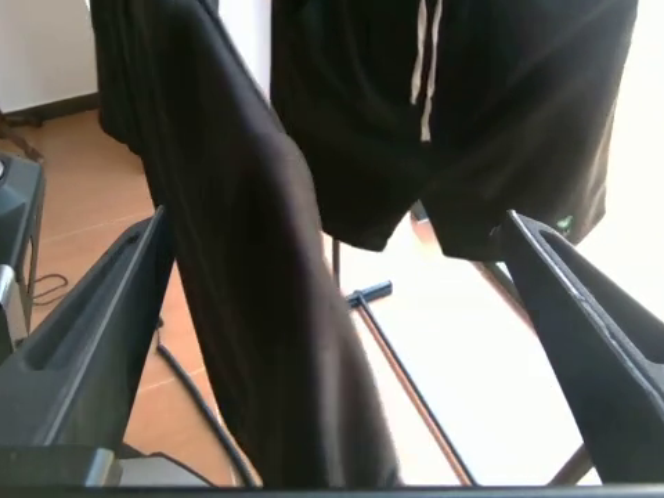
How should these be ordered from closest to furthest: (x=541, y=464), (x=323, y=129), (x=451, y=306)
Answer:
(x=323, y=129) < (x=541, y=464) < (x=451, y=306)

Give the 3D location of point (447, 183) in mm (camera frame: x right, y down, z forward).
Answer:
(169, -96, 666)

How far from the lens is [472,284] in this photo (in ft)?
4.744

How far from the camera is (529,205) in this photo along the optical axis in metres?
0.641

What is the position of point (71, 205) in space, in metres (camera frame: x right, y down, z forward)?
(-1.116, -0.187, 1.834)

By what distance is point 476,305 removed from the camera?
1388 mm

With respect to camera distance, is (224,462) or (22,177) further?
(224,462)

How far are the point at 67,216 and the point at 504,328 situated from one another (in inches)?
67.29

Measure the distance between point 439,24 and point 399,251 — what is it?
1.088 m

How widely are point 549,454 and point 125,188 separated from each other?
1808 mm

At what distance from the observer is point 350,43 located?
22.02 inches

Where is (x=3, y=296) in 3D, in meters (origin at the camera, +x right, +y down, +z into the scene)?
(-0.320, 0.047, 0.411)

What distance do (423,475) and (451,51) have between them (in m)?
0.927

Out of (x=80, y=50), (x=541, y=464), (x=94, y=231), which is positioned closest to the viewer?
(x=541, y=464)

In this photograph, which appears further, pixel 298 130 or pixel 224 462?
pixel 224 462

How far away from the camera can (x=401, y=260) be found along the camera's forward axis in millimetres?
1537

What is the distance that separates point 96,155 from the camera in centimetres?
209.4

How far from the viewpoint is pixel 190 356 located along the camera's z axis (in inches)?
51.39

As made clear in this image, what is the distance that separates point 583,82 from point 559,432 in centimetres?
90.7

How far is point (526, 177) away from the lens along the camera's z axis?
24.18 inches

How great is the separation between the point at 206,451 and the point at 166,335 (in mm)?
401

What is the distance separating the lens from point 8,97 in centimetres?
223.0

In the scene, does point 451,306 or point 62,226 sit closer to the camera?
point 451,306
